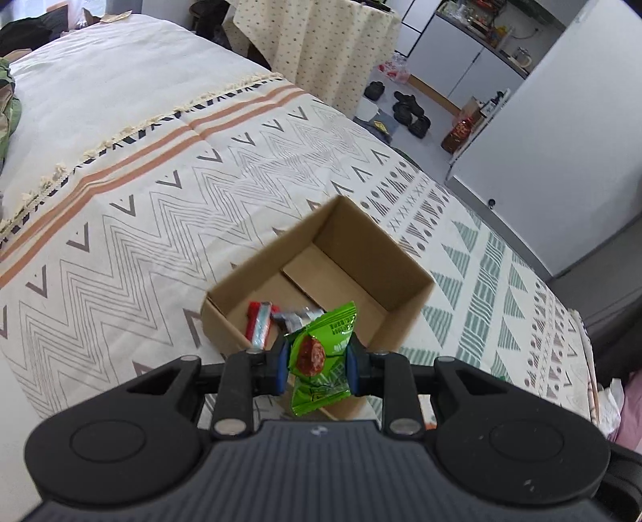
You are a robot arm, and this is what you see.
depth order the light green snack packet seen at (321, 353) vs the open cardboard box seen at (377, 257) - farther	the open cardboard box
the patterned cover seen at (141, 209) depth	13 inches
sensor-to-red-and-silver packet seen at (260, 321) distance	12 inches
